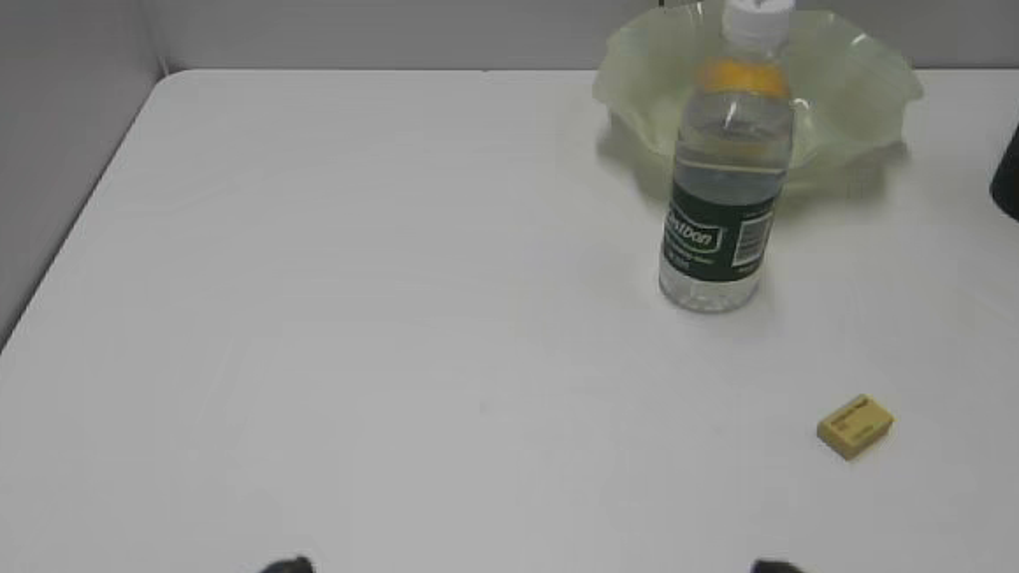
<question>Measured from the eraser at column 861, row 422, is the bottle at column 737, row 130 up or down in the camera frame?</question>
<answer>Up</answer>
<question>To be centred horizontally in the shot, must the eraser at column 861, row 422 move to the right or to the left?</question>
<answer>Left</answer>
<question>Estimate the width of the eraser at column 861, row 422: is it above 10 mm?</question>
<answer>Yes</answer>
